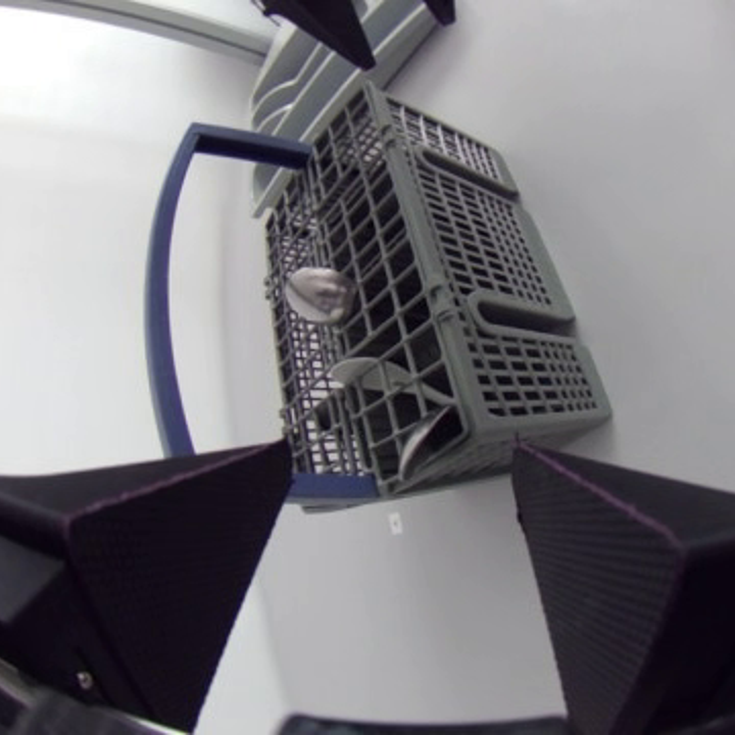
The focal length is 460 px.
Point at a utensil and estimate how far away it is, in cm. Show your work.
Location: (319, 288)
Endpoints: (284, 296), (354, 296)
Size in the image = 354 - 284 = 70 px
True size ≈ 3.4 cm
Depth = focal length * true size / size in the image = 460 * 3.4 / 70 = 22.3 cm
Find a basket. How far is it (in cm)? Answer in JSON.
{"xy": [397, 213], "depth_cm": 21.8}
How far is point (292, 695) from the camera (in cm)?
50.8
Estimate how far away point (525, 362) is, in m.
0.208
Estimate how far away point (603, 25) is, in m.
0.256
